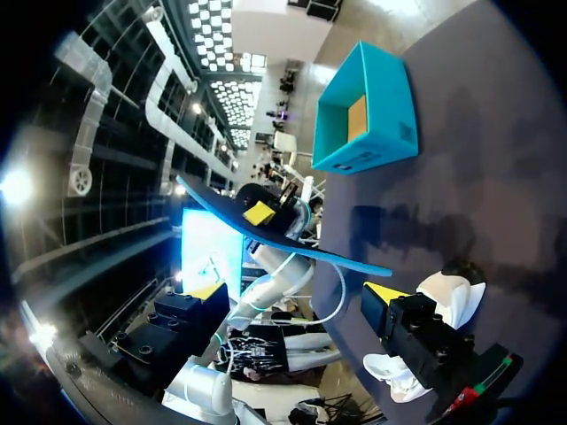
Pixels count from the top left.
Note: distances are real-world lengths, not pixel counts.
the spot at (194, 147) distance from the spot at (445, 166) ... 768.2 cm
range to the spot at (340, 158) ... 46.9 cm
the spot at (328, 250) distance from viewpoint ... 79.7 cm
